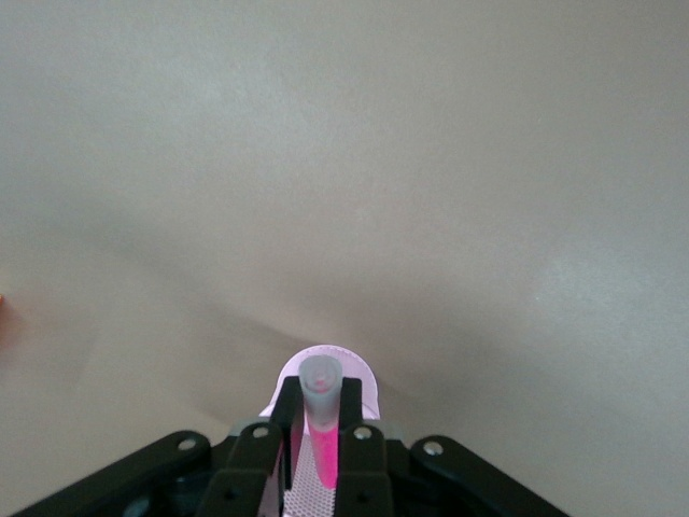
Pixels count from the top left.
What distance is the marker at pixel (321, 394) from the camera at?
~14.6 cm
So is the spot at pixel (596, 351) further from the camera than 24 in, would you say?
no
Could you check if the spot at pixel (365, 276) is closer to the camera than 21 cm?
no
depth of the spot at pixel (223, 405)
~33.9 cm
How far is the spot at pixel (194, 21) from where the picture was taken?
~30.4 cm
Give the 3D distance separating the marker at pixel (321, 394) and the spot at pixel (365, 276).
~18.5 cm
